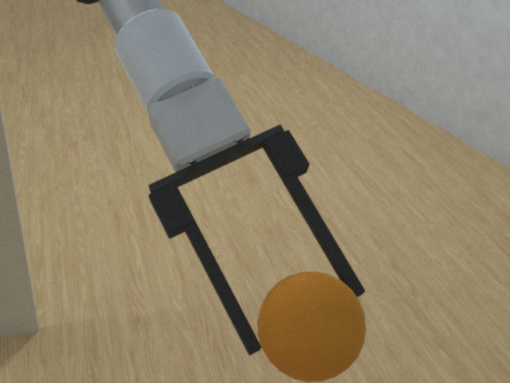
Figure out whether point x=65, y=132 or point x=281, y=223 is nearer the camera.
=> Point x=281, y=223
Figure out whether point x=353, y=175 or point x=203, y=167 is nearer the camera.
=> Point x=203, y=167
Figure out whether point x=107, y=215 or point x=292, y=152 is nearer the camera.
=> Point x=292, y=152
